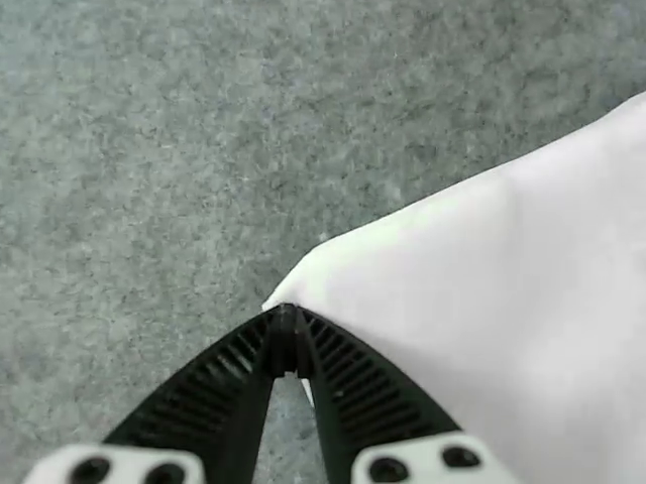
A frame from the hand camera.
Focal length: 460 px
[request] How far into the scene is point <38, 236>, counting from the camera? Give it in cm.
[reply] Around 13.8 cm.
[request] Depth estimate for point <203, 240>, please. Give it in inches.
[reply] 5.4 in.
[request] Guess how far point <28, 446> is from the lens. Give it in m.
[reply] I'd estimate 0.135 m.
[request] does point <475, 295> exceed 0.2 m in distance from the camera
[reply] nope
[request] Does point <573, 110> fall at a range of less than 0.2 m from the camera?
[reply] yep
